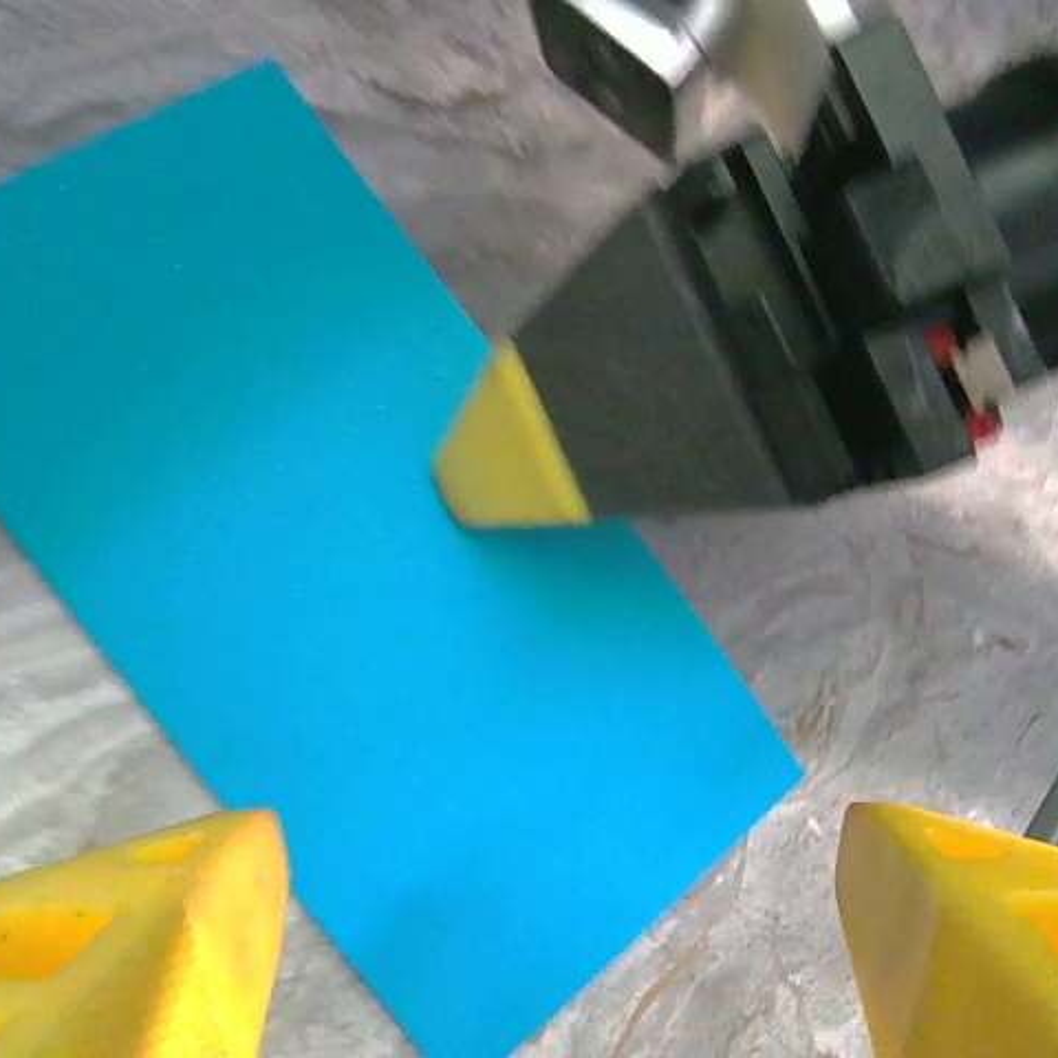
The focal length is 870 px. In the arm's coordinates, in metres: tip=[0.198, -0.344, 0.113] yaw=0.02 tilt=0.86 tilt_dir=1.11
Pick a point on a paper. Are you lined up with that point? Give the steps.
Paper: at (179, 351)
Spot straight below the gripper: (340, 824)
Error right in the image ~ -0.041 m
Error up in the image ~ 0.091 m
Image right, in the arm's axes = (cos(yaw), sin(yaw)) = (cos(0.02), sin(0.02)) = (1.000, 0.020)
Image up, in the arm's axes = (-sin(yaw), cos(yaw)) = (-0.020, 1.000)
Move = error right * image right + error up * image up = -0.041 * (1.000, 0.020) + 0.091 * (-0.020, 1.000) = (-0.043, 0.090) m
New position = tip + move = (0.198, -0.344) + (-0.043, 0.090) = (0.155, -0.254) m
Distance to move = sqrt((-0.043)**2 + 0.090**2) = 0.100 m
Lined up (within 0.02 m)? 0.100 >= 0.02, so no
